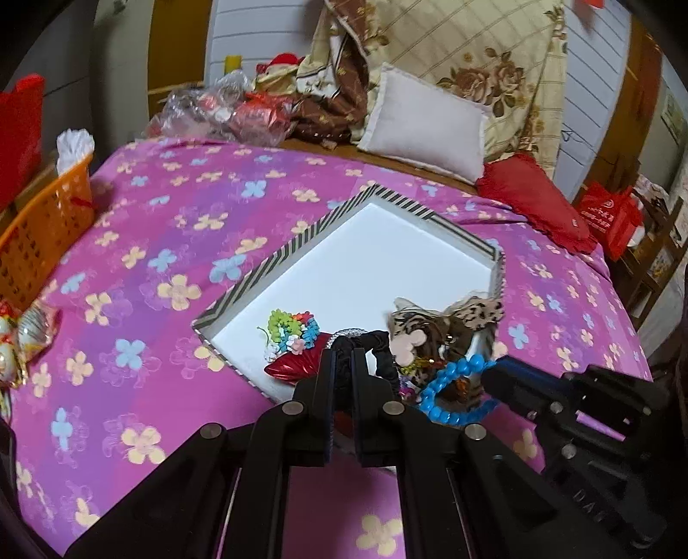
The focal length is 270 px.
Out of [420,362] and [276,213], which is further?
[276,213]

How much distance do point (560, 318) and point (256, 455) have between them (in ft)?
1.523

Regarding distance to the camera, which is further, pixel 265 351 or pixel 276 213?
pixel 276 213

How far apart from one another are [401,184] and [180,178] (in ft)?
1.385

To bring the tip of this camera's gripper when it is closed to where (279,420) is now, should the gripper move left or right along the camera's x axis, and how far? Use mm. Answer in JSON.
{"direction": "left", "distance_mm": 19}

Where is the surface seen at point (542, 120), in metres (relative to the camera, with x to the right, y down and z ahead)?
(0.693, -0.589, 0.586)

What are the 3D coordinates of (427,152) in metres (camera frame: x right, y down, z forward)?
(0.242, -0.398, 0.673)

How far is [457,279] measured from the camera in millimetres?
328

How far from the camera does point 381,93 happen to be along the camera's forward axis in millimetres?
679

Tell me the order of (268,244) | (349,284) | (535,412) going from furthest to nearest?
(268,244) → (349,284) → (535,412)

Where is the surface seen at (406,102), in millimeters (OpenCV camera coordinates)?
(194, -587, 665)

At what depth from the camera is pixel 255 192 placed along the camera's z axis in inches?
15.10

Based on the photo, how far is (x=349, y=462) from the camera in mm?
170

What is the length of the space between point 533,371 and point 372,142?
2.418 ft

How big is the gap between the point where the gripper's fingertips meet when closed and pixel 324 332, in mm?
98

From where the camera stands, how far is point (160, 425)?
0.154 metres

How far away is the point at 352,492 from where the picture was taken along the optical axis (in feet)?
0.503

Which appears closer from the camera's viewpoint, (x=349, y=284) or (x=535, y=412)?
(x=535, y=412)

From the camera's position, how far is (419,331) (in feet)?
0.746

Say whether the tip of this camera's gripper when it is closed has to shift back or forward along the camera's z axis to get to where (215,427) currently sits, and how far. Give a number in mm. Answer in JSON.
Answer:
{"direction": "back", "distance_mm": 64}

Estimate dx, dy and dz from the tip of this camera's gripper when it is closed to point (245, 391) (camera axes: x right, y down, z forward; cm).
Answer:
(-8.0, 4.9, 6.2)

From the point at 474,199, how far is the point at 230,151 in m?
0.549

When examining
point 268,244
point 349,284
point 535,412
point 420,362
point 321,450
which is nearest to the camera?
point 321,450

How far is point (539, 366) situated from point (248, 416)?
12.98 inches

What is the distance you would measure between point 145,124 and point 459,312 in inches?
58.17

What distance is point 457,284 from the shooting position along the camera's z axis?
0.319 metres

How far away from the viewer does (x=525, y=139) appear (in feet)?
2.204
